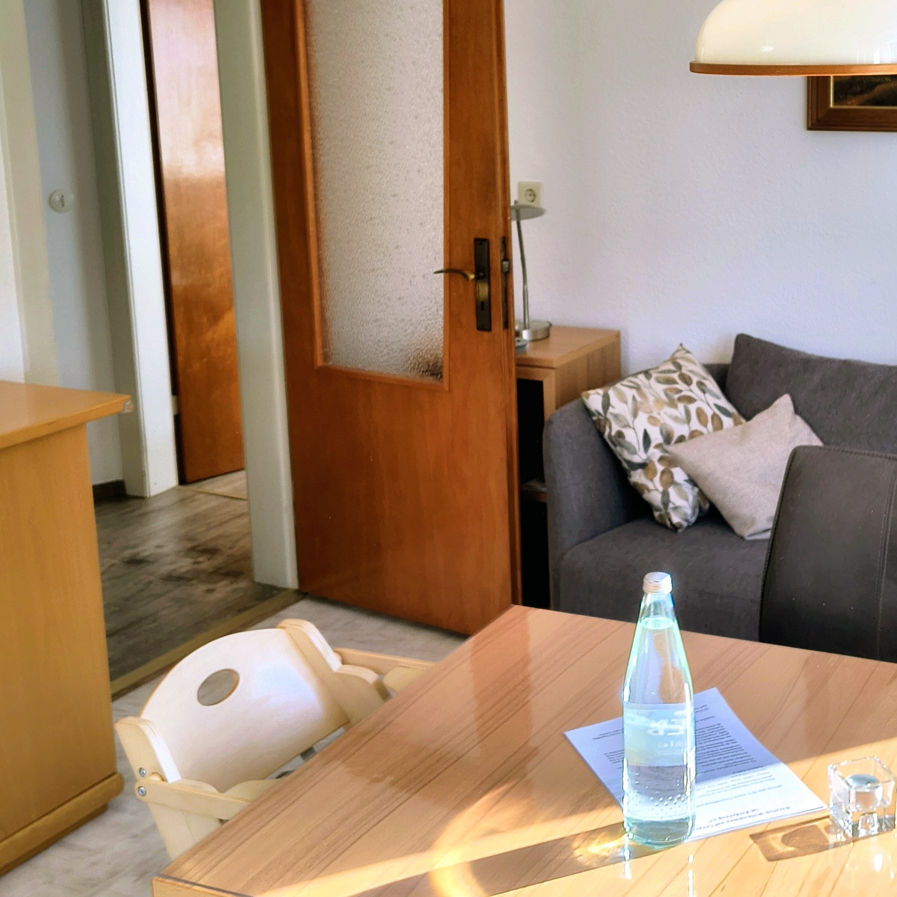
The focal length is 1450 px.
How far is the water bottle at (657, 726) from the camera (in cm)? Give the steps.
Endpoints: (655, 571), (660, 847)
Actual size ≈ 29.0 cm
Size in the image = √((660 − 655)² + (847 − 571)²) = 276 px
Distance from the camera = focal length × actual size ÷ size in the image = 1450 × 29.0 ÷ 276 = 152.4 cm
